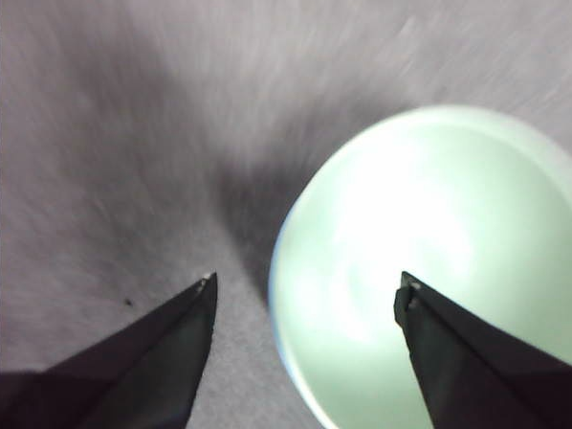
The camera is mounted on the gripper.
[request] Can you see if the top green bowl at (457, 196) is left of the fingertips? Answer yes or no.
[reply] no
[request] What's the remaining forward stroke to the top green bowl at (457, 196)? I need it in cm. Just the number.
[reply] 10.0
